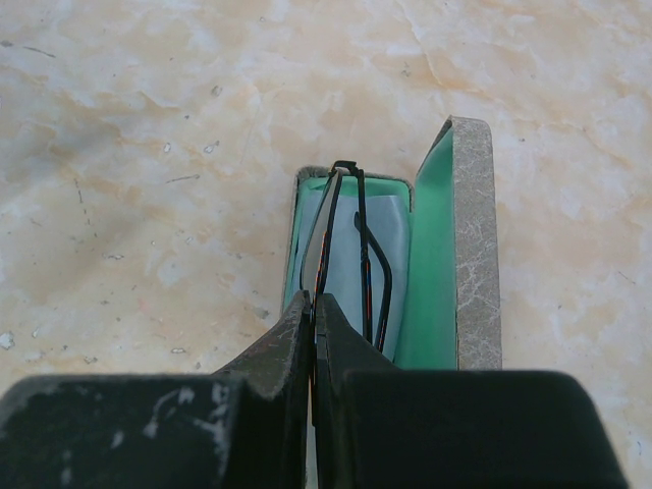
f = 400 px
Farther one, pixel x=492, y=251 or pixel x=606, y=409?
pixel x=606, y=409
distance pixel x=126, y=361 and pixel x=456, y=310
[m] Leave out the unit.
0.163
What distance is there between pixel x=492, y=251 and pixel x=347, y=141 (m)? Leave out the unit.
0.128
